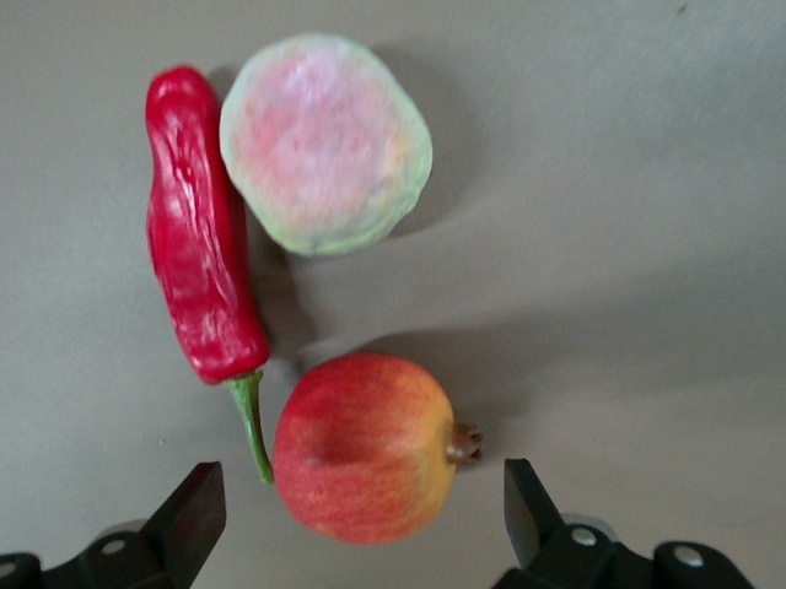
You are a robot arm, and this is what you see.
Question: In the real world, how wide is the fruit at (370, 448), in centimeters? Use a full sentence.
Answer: The breadth of the fruit at (370, 448) is about 7.3 centimeters.

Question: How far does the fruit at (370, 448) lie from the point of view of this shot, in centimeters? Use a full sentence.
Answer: From the lens, the fruit at (370, 448) is about 17.1 centimeters away.

